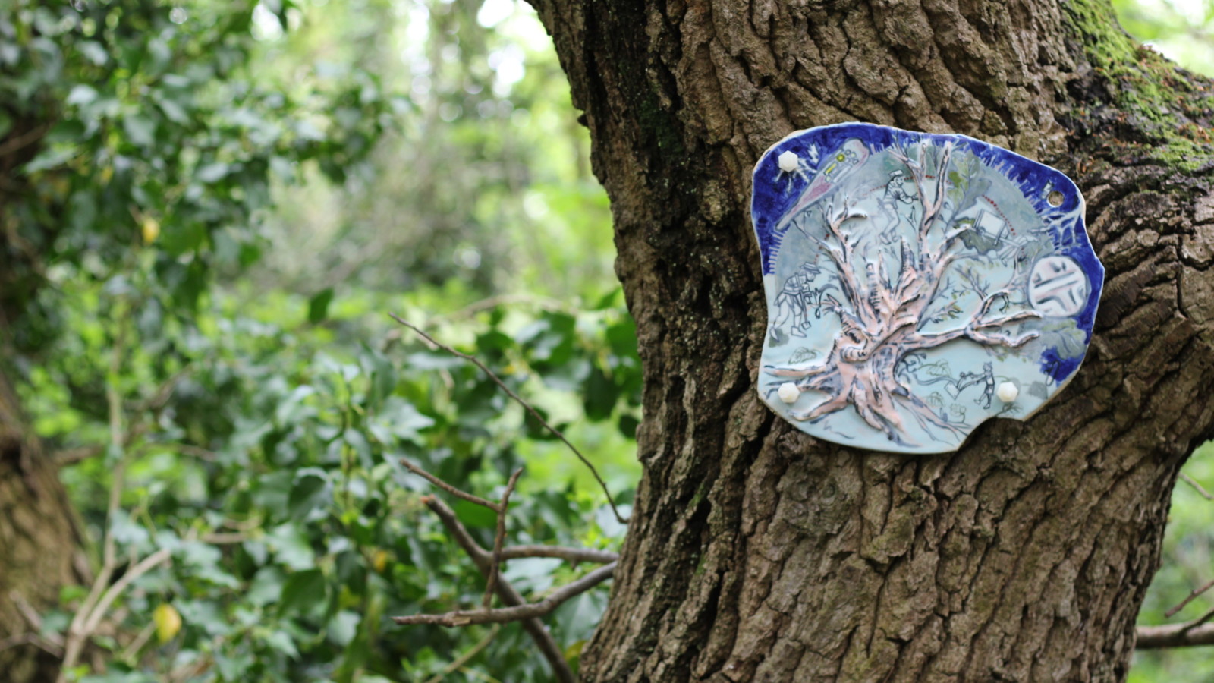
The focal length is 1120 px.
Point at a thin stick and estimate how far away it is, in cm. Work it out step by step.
Location: (520, 402)
Endpoints: (388, 315), (627, 521)
Span in pixels = √((627 − 388)² + (521 − 315)²) = 316 px
Actual span ≈ 22.9 cm
Distance from the camera = focal length × actual span / span in pixels = 1120 × 22.9 / 316 = 81.2 cm
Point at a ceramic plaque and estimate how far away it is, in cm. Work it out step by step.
Location: (916, 284)
Endpoints: (762, 256), (1094, 319)
Span in pixels = √((1094 − 762)² + (319 − 256)²) = 338 px
Actual span ≈ 20.1 cm
Distance from the camera = focal length × actual span / span in pixels = 1120 × 20.1 / 338 = 66.6 cm
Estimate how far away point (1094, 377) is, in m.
0.659
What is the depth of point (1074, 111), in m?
0.683
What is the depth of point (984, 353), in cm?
67.2
